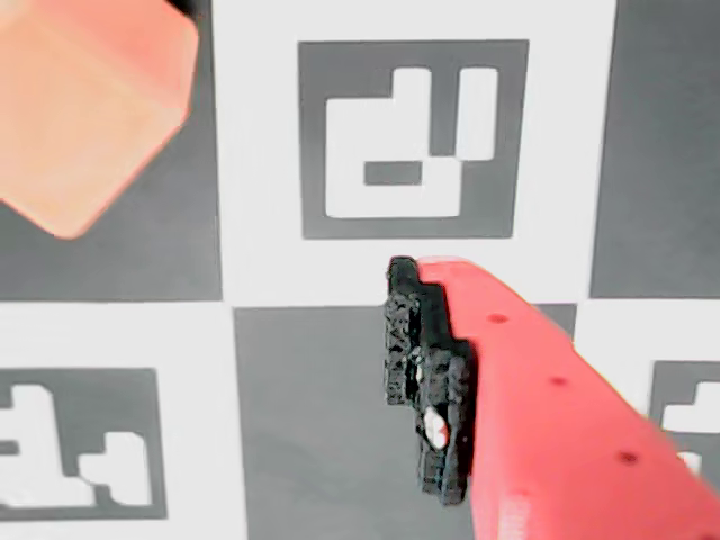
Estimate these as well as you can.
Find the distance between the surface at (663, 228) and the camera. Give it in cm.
12.9 cm.
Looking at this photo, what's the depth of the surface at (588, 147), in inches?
4.8 in.
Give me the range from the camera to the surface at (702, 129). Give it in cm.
12.2 cm.
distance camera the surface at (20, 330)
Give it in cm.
13.2 cm.
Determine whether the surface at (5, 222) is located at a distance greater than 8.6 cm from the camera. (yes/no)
Yes.
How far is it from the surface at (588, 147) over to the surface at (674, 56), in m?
0.020 m.
